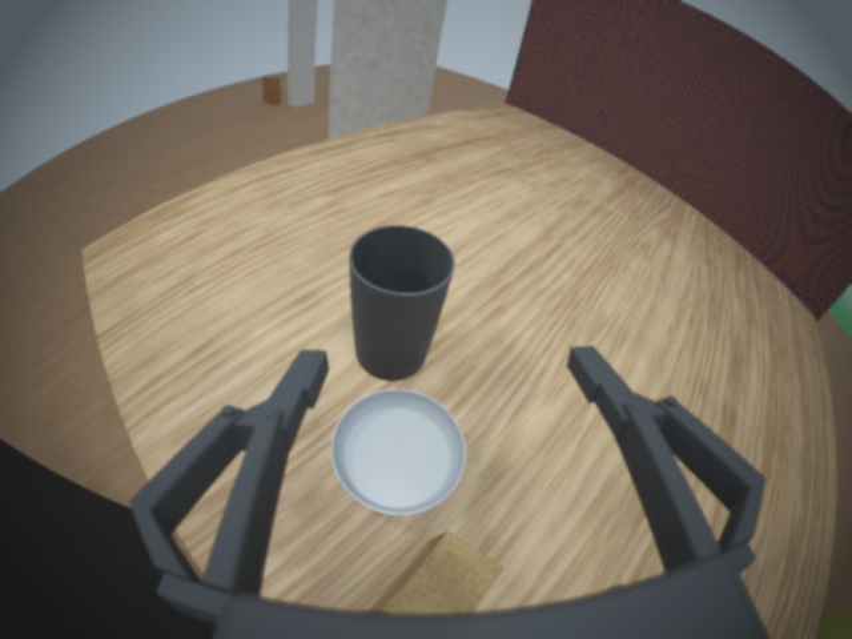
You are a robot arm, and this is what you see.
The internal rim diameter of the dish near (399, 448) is 8.3 cm.
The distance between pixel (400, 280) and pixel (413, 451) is 12.4 cm.
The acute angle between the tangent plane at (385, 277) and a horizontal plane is 88 degrees.
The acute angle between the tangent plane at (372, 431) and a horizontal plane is 0 degrees.
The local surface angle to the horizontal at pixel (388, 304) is 89 degrees.
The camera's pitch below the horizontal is 50 degrees.
